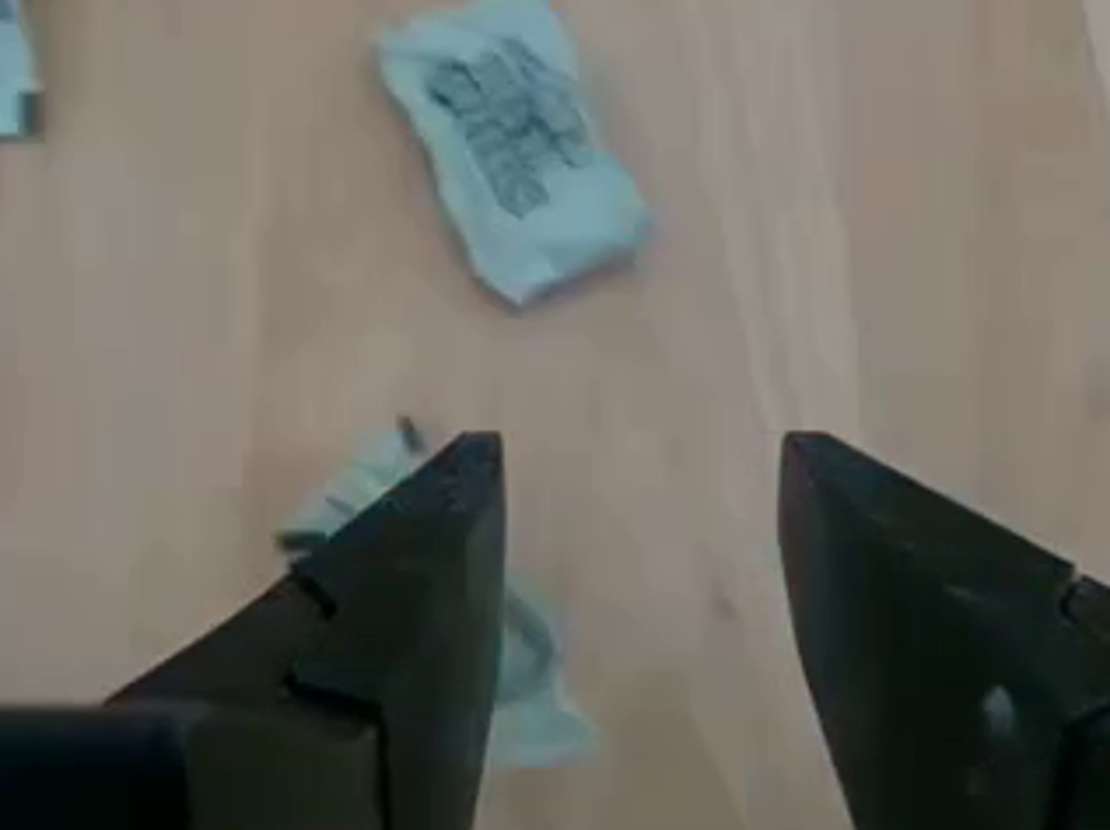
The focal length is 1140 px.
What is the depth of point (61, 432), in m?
0.172
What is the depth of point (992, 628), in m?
0.067
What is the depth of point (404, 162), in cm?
18.8
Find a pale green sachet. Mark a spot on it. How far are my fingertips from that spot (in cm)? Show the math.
Where the fingertips would meet: pixel (638, 477), depth ≈ 10.9 cm
Pale green sachet: pixel (477, 64), depth ≈ 19.3 cm
Ahead = object depth − fingertip depth = 19.3 − 10.9 = 8.4 cm
Right of the fingertips ≈ -1.9 cm
Down from the fingertips ≈ -5.6 cm
Total distance = √(ahead² + right² + down²) = √(8.4² + (-1.9)² + (-5.6)²) = 10.3 cm
